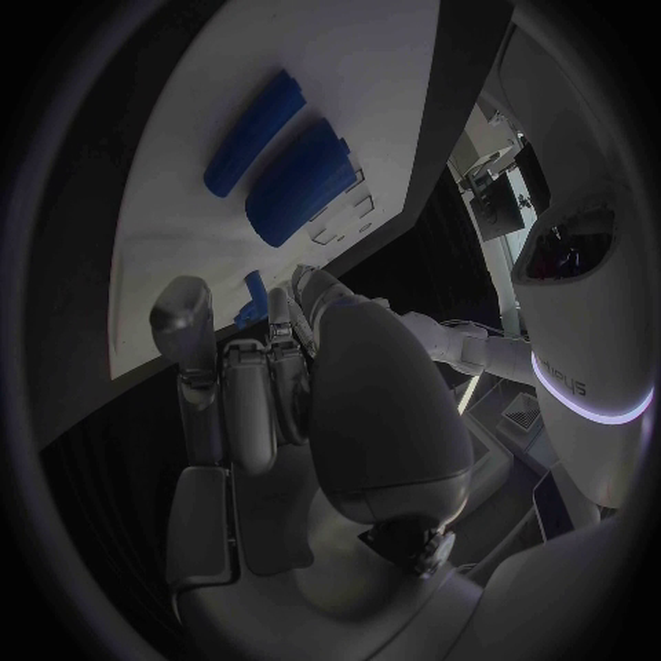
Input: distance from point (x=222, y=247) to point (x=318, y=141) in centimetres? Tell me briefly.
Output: They're about 9.6 cm apart.
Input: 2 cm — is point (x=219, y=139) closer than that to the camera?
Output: No.
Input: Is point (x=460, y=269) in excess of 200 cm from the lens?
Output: No.
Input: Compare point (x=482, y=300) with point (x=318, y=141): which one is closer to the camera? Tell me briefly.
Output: Point (x=318, y=141) is closest.
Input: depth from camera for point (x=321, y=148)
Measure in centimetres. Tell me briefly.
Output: Approximately 7.4 cm.
